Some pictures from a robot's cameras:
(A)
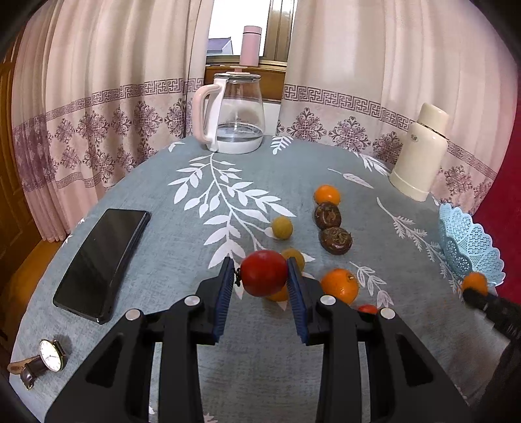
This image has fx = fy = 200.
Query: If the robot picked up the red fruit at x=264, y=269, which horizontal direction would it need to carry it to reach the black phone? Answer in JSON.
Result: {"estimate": "left"}
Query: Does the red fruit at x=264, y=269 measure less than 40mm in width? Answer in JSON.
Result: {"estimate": true}
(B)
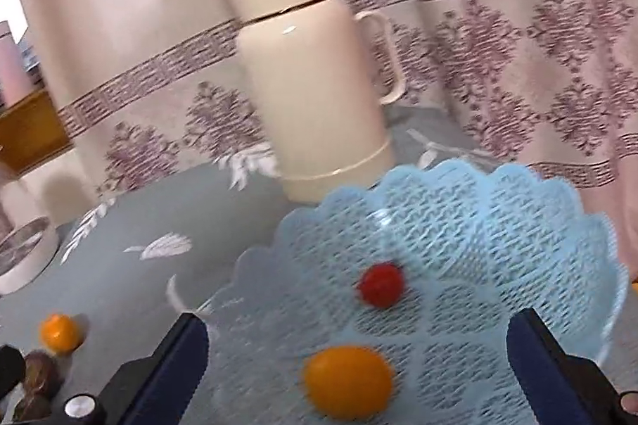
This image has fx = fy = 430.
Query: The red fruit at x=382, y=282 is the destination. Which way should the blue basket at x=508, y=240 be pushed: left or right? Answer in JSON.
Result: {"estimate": "left"}
